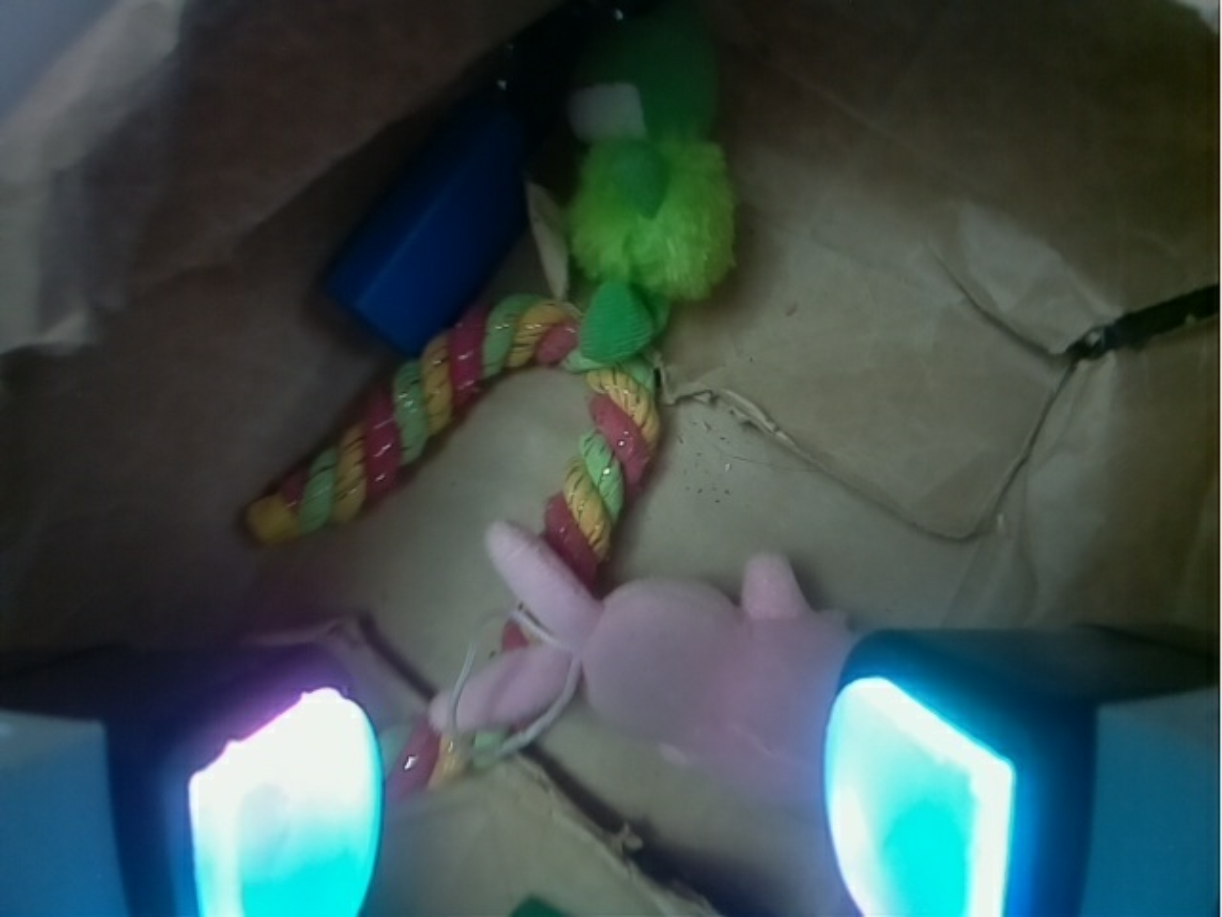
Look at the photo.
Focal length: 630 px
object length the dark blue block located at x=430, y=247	7 cm
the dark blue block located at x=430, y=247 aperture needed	4 cm
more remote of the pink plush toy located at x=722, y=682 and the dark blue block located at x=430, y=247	The dark blue block
